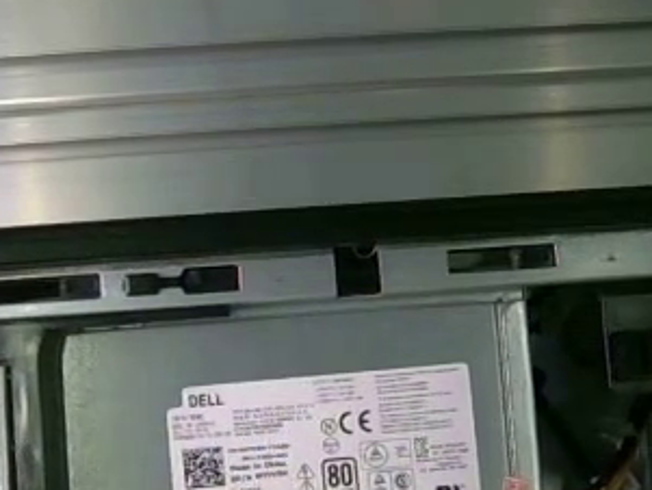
Input: depth of the point at 128,222
Roughly is fine. Tell me briefly.
Output: About 207 millimeters.
Input: How much is the distance from the point at 33,72 to the point at 624,274? Roughly is fine. Tell me briefly.
Output: Straight line: 275 millimeters.
Input: The point at 419,85 is how far from the camera? Roughly is fine. Answer in a sentence.
Output: That's 400 millimeters.
